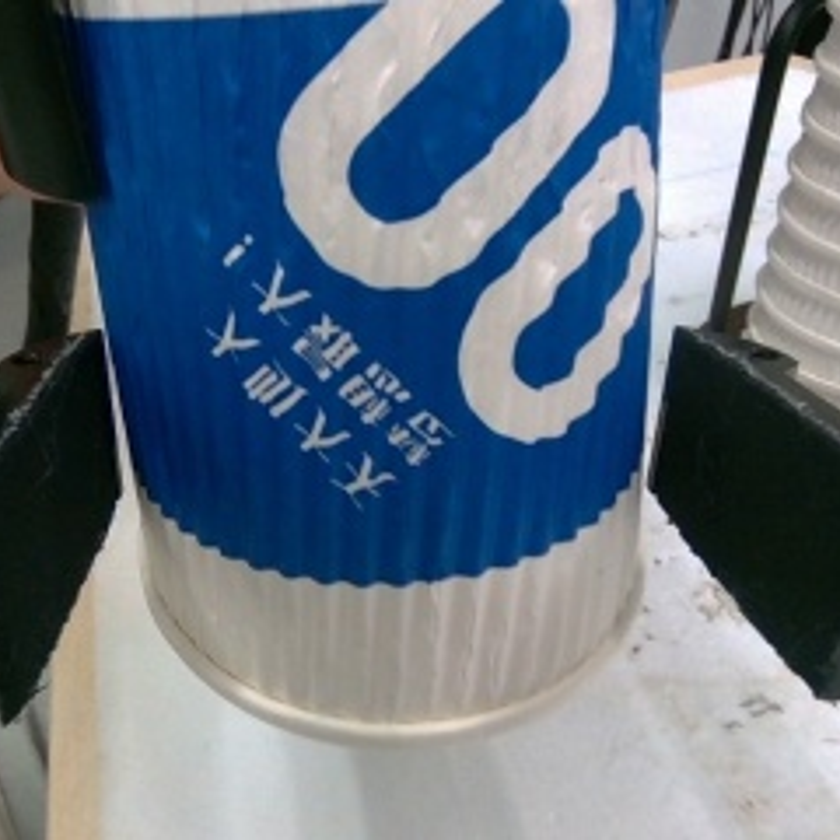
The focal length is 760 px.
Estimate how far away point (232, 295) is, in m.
0.088
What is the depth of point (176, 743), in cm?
19.6
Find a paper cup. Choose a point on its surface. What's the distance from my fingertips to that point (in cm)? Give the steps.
Where the fingertips would meet: pixel (385, 463), depth ≈ 11.2 cm
Paper cup: pixel (372, 215), depth ≈ 8.1 cm
Forward = object depth − fingertip depth = 8.1 − 11.2 = -3.1 cm
Right of the fingertips ≈ -0.4 cm
Down from the fingertips ≈ -2.8 cm
Total distance = √(forward² + right² + down²) = √((-3.1)² + (-0.4)² + (-2.8)²) = 4.2 cm
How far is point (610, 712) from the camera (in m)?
0.189
